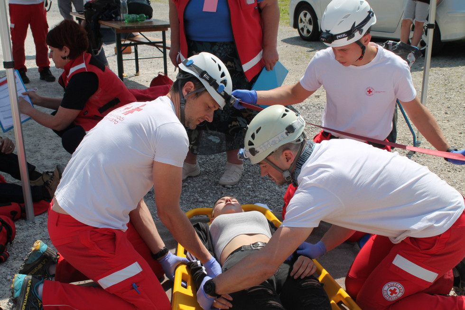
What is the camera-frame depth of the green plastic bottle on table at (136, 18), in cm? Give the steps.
Edge pixels: (124, 18), (146, 17)
Real size across the line of sight ~ 40.5 cm
Size in pixels = sqrt((146 - 124)**2 + (18 - 17)**2) = 22 px
Focal length ~ 410 px
Distance = focal length * real size / size in pixels = 410 * 40.5 / 22 = 754.8 cm
